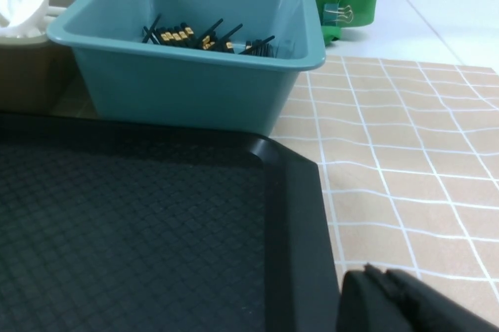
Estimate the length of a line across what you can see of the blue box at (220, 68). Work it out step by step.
Actual size ≈ 20.2 cm
Opposite edges: (79, 68), (316, 68)
Size in the image = 316 - 79 = 237 px
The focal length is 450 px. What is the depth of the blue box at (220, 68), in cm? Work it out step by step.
Distance from the camera = focal length * actual size / size in the image = 450 * 20.2 / 237 = 38.4 cm
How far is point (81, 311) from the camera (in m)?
0.276
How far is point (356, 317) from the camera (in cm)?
9.1
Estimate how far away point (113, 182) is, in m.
0.378
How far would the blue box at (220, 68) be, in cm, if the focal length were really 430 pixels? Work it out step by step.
Distance from the camera = focal length * actual size / size in the image = 430 * 20.2 / 237 = 36.6 cm
